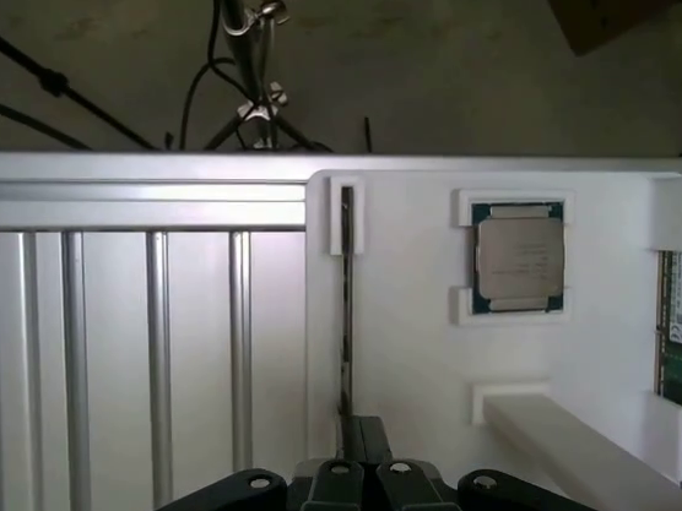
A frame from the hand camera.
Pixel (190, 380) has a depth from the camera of 236 mm.
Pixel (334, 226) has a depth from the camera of 210 mm.
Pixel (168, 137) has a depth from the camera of 1003 mm.
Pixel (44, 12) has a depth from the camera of 987 mm.
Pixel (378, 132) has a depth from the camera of 1076 mm.
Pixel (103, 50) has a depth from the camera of 1003 mm.
